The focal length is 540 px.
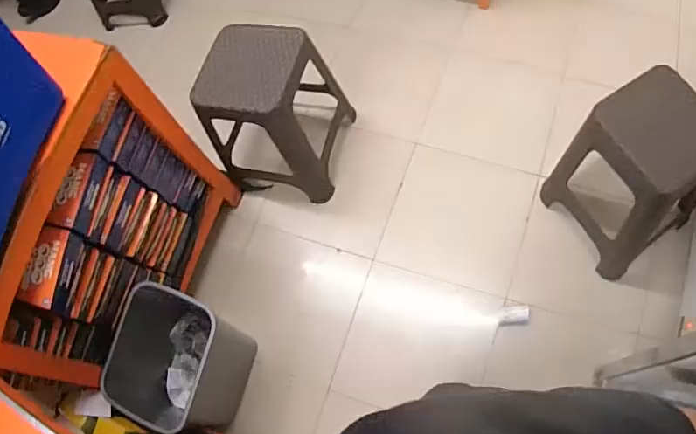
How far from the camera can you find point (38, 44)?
85.0 cm

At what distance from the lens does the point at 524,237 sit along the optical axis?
5.071 feet

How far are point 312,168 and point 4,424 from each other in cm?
108.3

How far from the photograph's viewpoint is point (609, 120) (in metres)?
1.066

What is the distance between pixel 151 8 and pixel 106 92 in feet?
4.254

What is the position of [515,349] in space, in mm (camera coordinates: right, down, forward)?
(464, 378, 1429)

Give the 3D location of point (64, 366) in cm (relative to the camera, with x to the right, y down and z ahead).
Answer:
(-71.3, 36.2, 115.3)

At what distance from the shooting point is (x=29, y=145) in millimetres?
894

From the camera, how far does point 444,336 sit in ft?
4.921

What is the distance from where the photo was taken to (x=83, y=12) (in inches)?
89.87

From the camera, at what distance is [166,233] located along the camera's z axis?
4.876 feet

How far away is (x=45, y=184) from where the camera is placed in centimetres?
96.8

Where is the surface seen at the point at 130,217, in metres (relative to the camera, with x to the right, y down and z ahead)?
(-0.554, 0.002, 1.278)

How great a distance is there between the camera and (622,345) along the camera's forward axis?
1.329m
